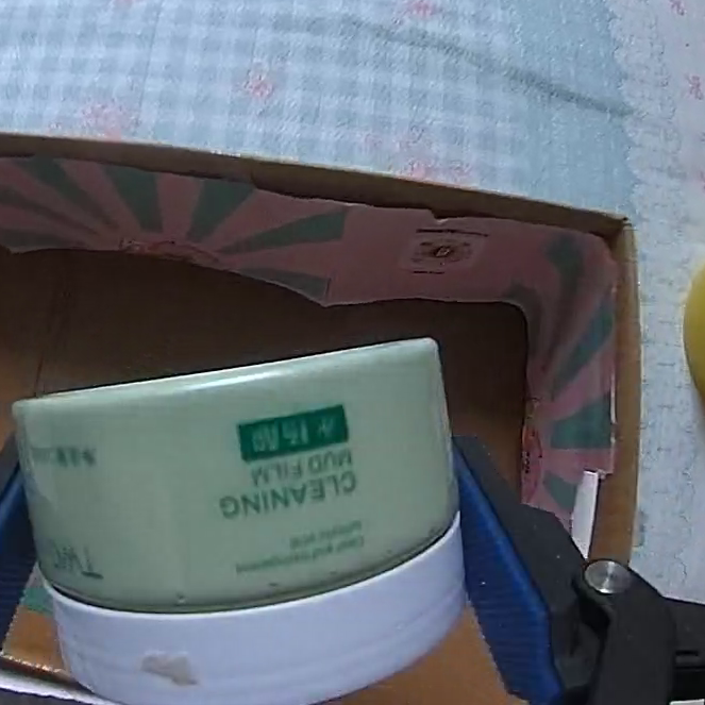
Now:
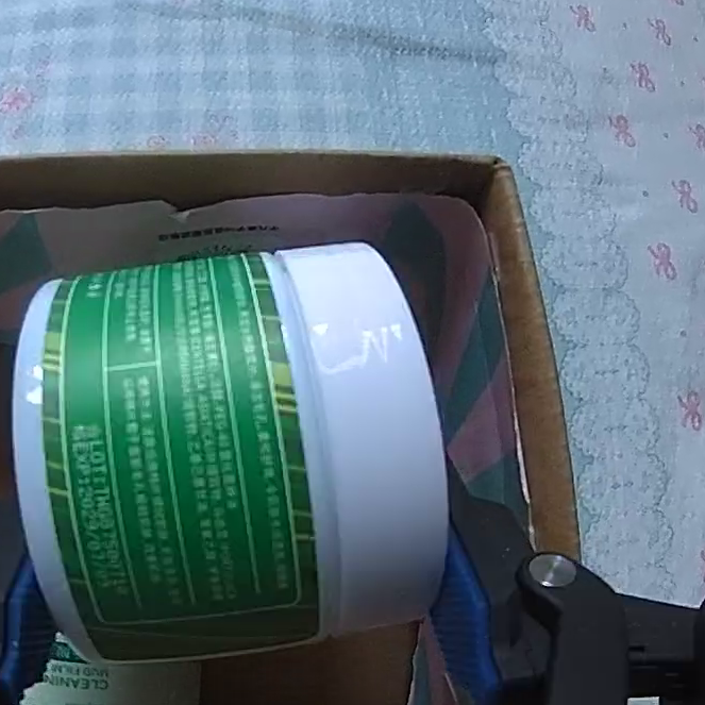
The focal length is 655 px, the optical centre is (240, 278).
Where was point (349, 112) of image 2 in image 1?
[514, 138]
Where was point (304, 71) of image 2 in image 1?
[484, 101]
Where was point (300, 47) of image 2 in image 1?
[483, 80]
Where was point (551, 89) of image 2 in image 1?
[661, 143]
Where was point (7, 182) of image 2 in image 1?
[334, 183]
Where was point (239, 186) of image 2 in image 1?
[475, 210]
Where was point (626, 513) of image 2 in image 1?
[665, 470]
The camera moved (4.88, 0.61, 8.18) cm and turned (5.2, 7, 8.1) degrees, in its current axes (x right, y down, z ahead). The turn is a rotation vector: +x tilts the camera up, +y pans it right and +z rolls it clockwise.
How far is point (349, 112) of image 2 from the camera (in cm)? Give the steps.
Same point in image 1: (514, 138)
Lens distortion: too large to triangulate
Depth ≈ 24.4 cm
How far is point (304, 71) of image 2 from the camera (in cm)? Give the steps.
Same point in image 1: (484, 101)
Lens distortion: too large to triangulate
Depth ≈ 24.9 cm
